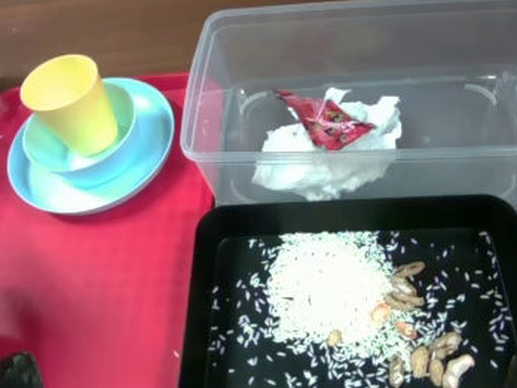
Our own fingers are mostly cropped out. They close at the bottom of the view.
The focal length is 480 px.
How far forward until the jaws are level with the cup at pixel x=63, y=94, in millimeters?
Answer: 394 millimeters ahead.
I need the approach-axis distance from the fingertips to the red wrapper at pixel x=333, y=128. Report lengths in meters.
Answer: Estimated 0.360 meters.
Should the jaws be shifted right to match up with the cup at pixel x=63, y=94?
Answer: Nope.
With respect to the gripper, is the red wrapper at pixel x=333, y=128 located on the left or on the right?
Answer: Hmm, right.
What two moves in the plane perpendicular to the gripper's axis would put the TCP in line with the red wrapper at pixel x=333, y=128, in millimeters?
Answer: Move 54 millimeters right and 54 millimeters down.
